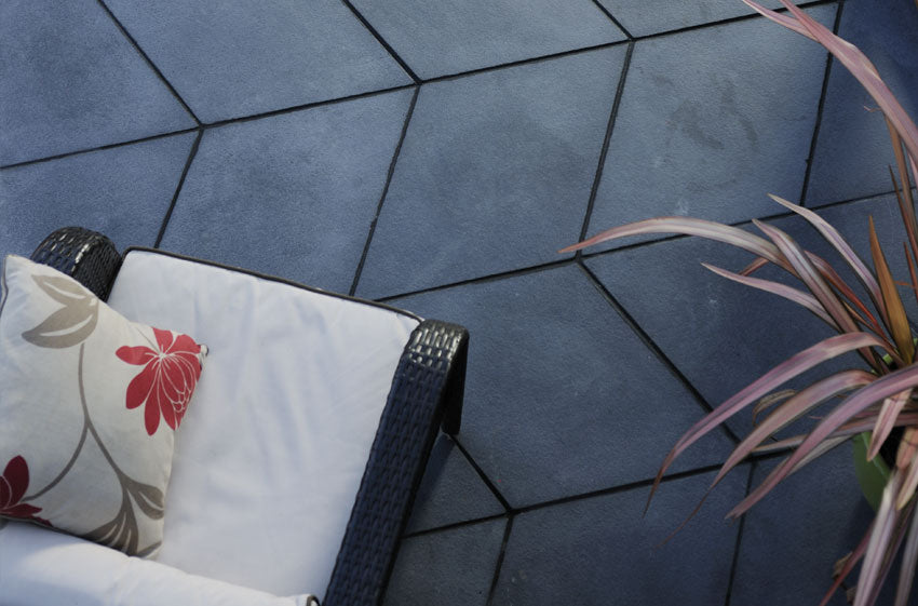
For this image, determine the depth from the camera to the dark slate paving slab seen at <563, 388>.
2.77 meters
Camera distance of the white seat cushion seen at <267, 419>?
2.30 meters
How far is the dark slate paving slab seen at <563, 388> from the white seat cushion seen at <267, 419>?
0.73 meters
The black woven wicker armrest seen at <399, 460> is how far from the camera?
2.18 meters
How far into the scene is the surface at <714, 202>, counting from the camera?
2.90 meters
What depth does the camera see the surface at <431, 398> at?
2.20 meters
